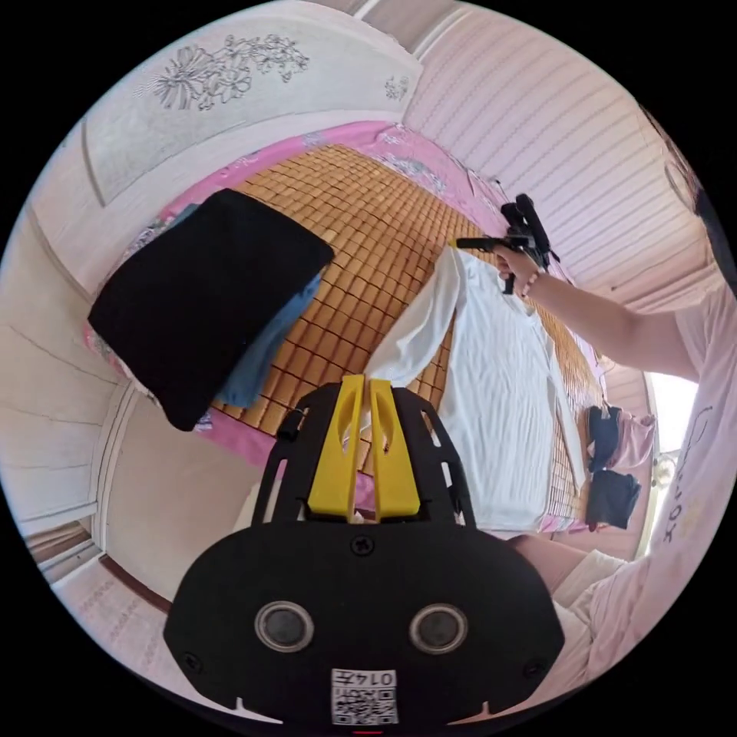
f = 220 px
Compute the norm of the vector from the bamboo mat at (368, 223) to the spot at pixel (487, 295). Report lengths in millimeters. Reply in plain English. A straight line from the bamboo mat at (368, 223) to the spot at pixel (487, 295) would be 363mm long.
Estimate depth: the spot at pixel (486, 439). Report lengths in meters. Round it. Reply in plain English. From the viewpoint of this photo, the spot at pixel (486, 439) is 0.40m away.
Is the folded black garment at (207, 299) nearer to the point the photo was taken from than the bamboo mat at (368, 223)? yes
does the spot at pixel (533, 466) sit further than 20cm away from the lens yes
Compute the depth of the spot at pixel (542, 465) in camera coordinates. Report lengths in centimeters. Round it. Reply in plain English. From the lens, the spot at pixel (542, 465) is about 47cm away.
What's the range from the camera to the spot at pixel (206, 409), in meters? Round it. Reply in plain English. The camera is separated from the spot at pixel (206, 409) by 0.20m.
